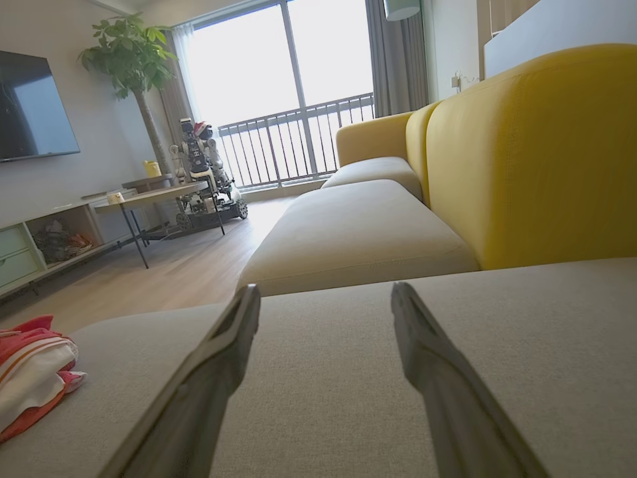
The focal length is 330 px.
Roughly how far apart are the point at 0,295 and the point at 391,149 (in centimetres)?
256.2

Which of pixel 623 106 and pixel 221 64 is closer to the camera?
pixel 623 106

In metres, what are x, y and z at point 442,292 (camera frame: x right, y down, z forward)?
(0.167, 0.072, 0.440)

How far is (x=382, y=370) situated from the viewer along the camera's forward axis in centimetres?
31.6

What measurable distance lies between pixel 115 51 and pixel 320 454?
355.1cm

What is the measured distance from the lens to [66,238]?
2.23 meters

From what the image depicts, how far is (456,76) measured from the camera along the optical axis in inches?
73.76

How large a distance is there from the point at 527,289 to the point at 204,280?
1.55m

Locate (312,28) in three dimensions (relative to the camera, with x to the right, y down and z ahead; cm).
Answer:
(-5.9, -207.6, 321.5)

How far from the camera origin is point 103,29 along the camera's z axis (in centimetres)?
280.5

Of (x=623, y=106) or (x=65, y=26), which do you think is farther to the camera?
(x=65, y=26)

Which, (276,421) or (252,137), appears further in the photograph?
(252,137)

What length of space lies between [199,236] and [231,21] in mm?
2346

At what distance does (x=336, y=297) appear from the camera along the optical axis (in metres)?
0.48

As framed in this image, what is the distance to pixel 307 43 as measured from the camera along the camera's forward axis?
3.26m

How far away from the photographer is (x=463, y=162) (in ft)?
2.54

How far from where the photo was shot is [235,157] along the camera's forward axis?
12.266ft
